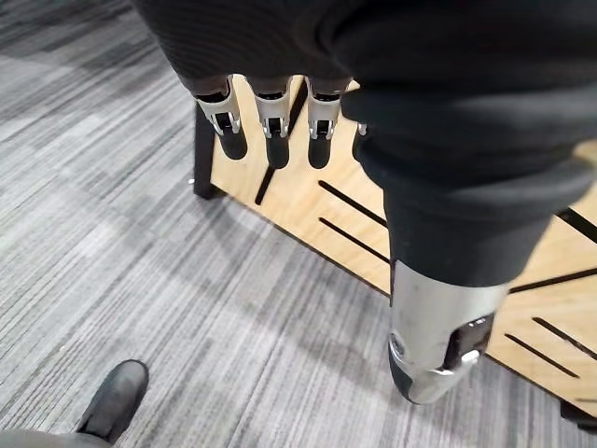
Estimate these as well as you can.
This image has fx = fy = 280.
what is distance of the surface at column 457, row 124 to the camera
Around 5.1 cm.
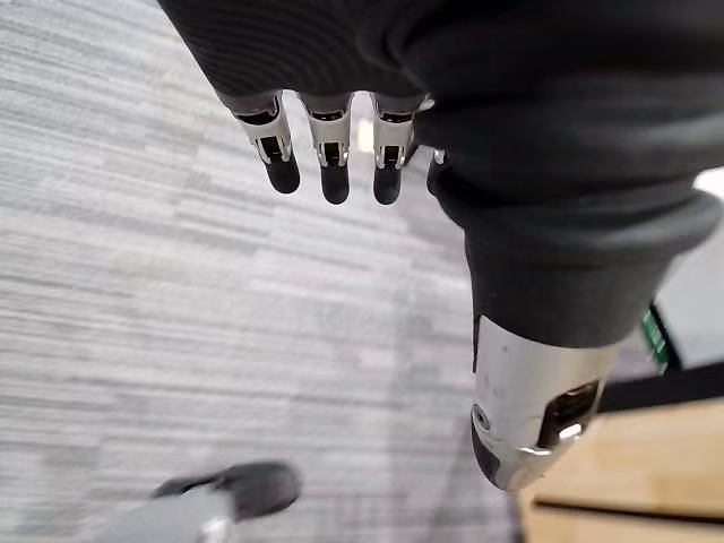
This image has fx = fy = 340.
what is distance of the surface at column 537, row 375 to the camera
Around 8.2 cm.
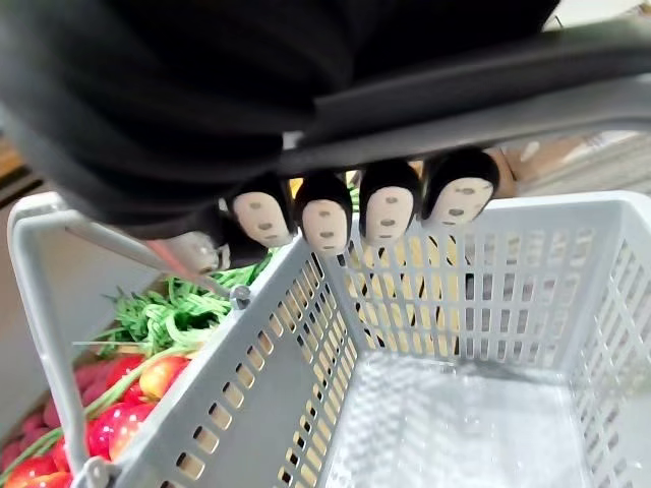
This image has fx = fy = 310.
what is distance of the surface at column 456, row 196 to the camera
Around 8.0 cm.
